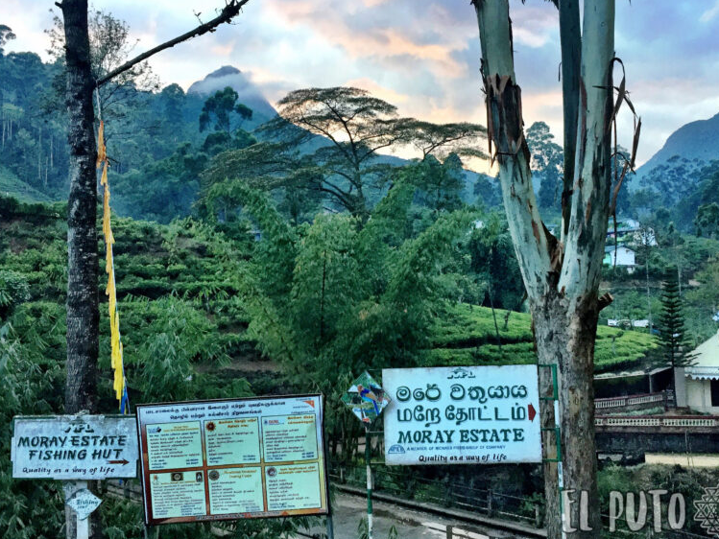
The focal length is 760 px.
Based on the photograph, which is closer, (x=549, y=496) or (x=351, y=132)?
(x=549, y=496)

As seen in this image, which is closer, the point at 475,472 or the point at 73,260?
the point at 73,260

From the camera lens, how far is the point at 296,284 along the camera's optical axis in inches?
453

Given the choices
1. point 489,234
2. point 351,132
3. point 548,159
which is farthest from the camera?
point 548,159

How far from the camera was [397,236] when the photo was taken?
43.7ft

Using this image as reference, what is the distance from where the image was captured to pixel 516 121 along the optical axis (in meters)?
5.34

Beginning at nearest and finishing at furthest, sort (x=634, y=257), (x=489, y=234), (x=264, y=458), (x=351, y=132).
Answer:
(x=264, y=458), (x=489, y=234), (x=351, y=132), (x=634, y=257)

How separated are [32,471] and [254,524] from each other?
219cm

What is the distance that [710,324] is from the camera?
37.1m

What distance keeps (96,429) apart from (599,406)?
901 inches

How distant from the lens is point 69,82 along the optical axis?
5.87 m

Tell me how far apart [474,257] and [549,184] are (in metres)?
39.1

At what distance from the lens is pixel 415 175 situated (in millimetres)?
12248

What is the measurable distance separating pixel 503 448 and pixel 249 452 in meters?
1.76

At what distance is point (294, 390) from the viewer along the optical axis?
15654 mm

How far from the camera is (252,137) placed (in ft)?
143

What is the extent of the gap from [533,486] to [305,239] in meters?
8.20

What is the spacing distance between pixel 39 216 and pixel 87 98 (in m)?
28.6

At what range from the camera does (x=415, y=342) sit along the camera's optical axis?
11786 millimetres

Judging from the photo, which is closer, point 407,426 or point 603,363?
point 407,426

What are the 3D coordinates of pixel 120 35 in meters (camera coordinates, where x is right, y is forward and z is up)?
(-9.66, 30.37, 9.45)

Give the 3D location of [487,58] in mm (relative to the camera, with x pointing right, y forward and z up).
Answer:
(924, 5407, 1525)

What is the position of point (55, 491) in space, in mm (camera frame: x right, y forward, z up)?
(-2645, 6681, -1929)
